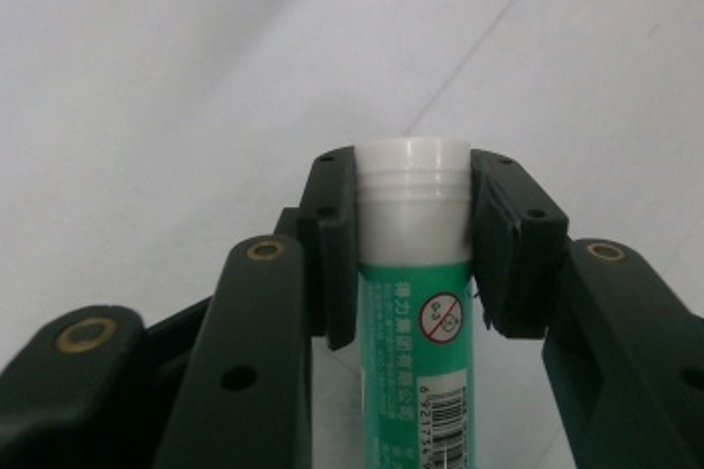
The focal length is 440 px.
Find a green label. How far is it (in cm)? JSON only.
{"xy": [415, 298], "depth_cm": 8.0}
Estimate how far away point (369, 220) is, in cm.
8.4
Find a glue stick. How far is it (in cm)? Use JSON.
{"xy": [413, 182], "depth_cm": 8.1}
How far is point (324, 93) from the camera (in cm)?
13.9
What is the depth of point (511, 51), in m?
0.145
